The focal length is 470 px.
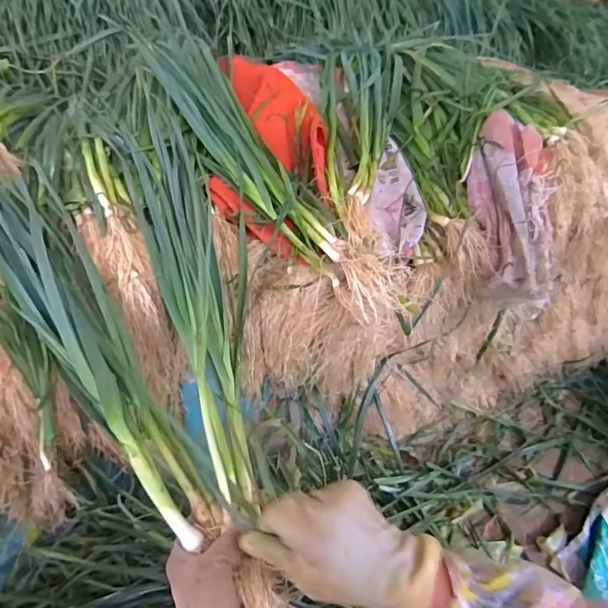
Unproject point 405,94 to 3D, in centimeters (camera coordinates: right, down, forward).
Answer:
(18.5, -38.4, 86.0)

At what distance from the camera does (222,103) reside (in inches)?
28.81

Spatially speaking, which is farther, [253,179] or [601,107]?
[601,107]

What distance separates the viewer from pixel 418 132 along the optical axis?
0.80m

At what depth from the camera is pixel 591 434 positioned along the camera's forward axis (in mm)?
1084

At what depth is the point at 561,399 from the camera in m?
1.15

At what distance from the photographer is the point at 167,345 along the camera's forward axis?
1.943ft

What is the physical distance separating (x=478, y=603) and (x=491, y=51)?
1.85 metres

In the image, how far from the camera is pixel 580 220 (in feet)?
2.71

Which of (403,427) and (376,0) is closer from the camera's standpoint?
(403,427)

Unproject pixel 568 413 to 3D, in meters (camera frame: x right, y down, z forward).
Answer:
(0.631, 0.261, 1.125)

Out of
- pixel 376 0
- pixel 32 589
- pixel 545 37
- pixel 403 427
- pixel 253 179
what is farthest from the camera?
pixel 545 37

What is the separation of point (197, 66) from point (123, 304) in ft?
1.51

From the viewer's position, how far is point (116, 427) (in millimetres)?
461

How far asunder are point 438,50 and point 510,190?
0.51 m

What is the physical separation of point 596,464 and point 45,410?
1104mm

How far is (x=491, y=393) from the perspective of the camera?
1095mm

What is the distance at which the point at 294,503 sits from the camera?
36.7cm

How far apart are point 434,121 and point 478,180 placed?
0.17m

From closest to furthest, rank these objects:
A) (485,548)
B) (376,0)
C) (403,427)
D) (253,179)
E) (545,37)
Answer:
(253,179), (485,548), (403,427), (376,0), (545,37)

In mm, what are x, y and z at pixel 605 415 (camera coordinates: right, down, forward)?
(696, 259, 1088)

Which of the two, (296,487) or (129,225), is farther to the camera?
(296,487)

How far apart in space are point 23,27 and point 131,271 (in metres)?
1.09
